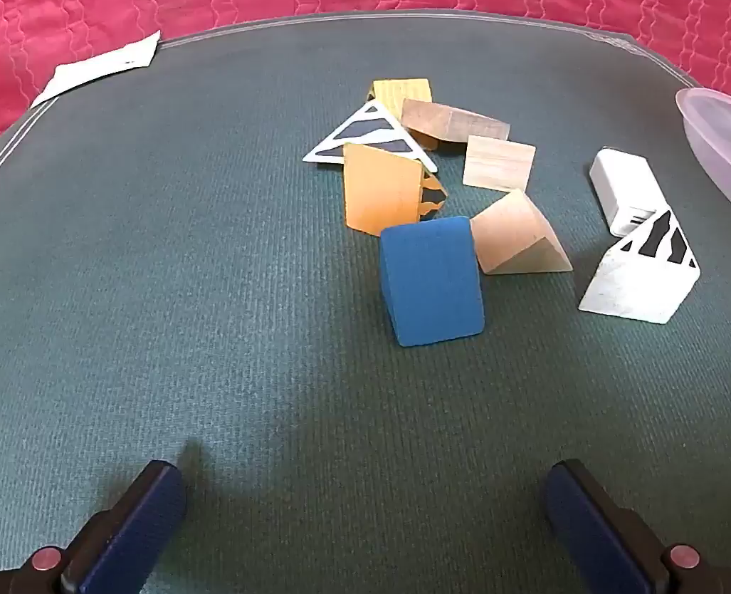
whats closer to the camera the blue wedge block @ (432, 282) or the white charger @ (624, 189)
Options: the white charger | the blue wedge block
the blue wedge block
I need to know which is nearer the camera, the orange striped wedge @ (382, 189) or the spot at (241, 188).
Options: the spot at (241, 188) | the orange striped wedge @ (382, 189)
the orange striped wedge @ (382, 189)
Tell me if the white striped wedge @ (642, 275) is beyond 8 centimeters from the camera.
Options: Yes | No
Yes
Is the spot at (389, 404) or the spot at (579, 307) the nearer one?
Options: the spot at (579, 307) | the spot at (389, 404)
the spot at (389, 404)
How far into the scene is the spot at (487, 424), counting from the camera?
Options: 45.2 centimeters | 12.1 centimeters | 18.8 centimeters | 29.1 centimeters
12.1 centimeters
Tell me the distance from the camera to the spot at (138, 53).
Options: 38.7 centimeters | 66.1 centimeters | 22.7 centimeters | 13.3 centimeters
38.7 centimeters
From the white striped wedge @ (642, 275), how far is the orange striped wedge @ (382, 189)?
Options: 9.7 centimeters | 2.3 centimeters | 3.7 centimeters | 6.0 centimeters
9.7 centimeters
